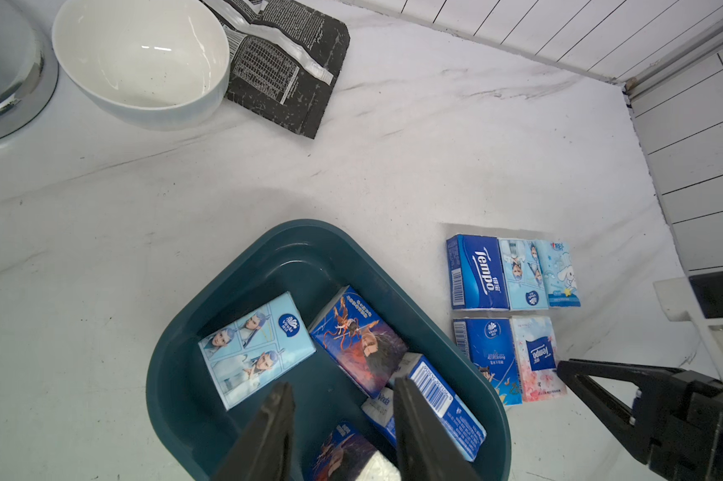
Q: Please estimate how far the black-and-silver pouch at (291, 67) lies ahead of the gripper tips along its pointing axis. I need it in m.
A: 0.278
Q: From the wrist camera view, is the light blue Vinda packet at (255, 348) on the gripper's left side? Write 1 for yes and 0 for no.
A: 1
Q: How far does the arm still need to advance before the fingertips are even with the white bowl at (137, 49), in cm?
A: 23.2
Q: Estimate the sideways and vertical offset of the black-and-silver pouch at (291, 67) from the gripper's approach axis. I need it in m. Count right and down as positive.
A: [-0.047, -0.099]
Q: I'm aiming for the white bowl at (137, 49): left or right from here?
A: left
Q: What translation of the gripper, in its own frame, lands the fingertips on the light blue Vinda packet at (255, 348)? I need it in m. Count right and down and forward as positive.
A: [-0.059, 0.078, 0.086]
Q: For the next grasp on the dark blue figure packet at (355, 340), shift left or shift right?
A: right
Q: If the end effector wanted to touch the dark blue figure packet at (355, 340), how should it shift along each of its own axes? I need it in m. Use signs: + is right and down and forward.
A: [0.015, 0.089, 0.104]
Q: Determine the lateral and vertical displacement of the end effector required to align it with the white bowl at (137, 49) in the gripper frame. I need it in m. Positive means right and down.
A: [-0.178, -0.111]
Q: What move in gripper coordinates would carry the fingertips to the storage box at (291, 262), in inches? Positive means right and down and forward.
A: [-1.6, 2.1, 6.2]
